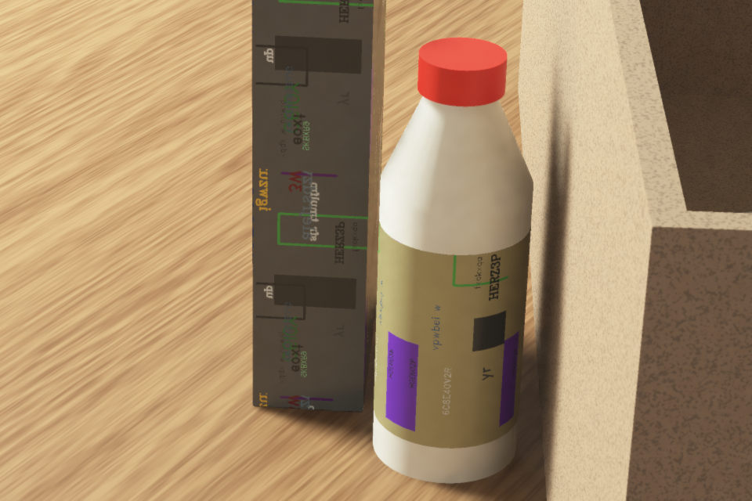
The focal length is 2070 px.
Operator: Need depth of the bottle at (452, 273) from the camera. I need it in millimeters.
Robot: 708 mm
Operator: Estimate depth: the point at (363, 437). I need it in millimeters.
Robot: 774 mm
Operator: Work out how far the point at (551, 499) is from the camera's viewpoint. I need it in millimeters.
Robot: 718 mm
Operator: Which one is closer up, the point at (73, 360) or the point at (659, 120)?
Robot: the point at (659, 120)
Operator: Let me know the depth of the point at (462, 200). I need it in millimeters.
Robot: 698 mm
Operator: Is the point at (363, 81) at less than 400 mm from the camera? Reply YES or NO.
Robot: NO
